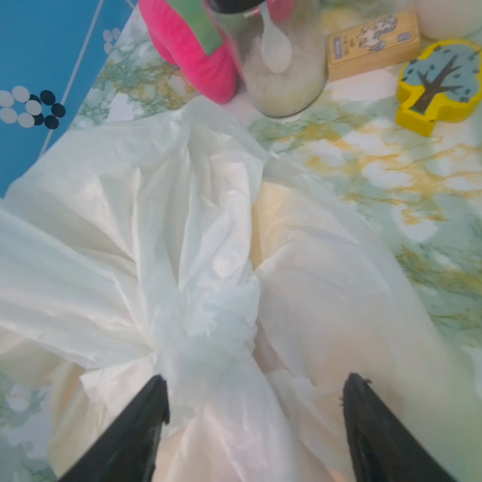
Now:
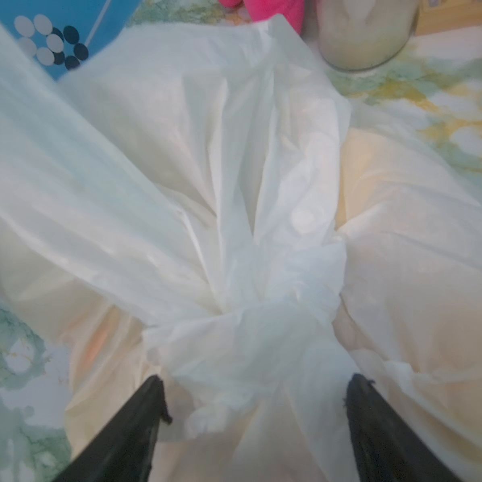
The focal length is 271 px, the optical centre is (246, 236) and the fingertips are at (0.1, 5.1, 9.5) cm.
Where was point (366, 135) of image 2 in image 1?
[276, 187]
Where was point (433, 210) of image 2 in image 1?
[324, 249]
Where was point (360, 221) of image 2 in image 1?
[272, 260]
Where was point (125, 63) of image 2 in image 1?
[59, 170]
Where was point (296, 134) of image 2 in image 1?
[217, 192]
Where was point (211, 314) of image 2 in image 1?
[141, 354]
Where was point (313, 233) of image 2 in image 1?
[230, 276]
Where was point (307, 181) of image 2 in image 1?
[225, 232]
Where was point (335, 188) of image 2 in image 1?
[247, 239]
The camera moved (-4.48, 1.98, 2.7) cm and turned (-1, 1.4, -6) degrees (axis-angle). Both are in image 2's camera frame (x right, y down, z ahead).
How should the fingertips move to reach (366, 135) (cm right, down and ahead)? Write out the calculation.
Match in image 1: (276, 187)
Lens distortion: small
Corrected for the turn = (276, 187) rotated by (1, -1.4, 6) degrees = (275, 185)
Disparity in x = 275 − 366 = -91 px
Pixels from centre = 275 − 246 = 29 px
Depth = (focal length × move right − pixels from centre × move ahead) / disparity = (271 × (-4.48) − 29 × 2.7) / (-91) = (-1214.08 − 78.3) / (-91) = -1292.38 / (-91) = 14.2 cm
Right of the camera ≈ 6.3 cm
Down from the camera ≈ -5.0 cm
From the fingertips = (right, down, depth) − fingertips = (6.3, -5.0, 14.2) − (0.1, 5.1, 9.5) = (6.2, -10.1, 4.7) cm
Would the fingertips close on that exact spot? no
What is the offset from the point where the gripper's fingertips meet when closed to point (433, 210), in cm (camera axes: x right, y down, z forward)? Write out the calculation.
Match in image 1: (324, 249)
Lens distortion: small
Corrected for the turn = (324, 249) rotated by (1, -1.4, 6) degrees = (315, 252)
Disparity in x = 315 − 433 = -118 px
Pixels from centre = 315 − 246 = 69 px
Depth = (focal length × move right − pixels from centre × move ahead) / disparity = (271 × (-4.48) − 69 × 2.7) / (-118) = (-1214.08 − 186.3) / (-118) = -1400.38 / (-118) = 11.9 cm
Right of the camera = (x − centre x) × depth / focal length = (433 − 246) × 11.9 / 271 = 8.2 cm
Down from the camera = (y − centre y) × depth / focal length = (210 − 236) × 11.9 / 271 = -1.1 cm
From the fingertips = (right, down, depth) − fingertips = (8.2, -1.1, 11.9) − (0.1, 5.1, 9.5) = (8.1, -6.2, 2.4) cm
Would the fingertips close on that exact spot? no
